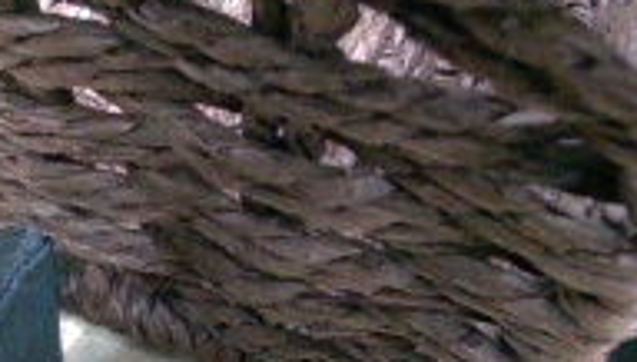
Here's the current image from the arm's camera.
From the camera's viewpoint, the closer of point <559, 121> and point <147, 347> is point <559, 121>.
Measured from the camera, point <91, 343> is 9.8 cm away.
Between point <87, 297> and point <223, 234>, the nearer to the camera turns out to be point <223, 234>.
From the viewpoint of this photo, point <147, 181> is 6.6 cm away.
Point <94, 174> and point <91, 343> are 3.9 cm apart.
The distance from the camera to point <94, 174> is 6.8 cm.
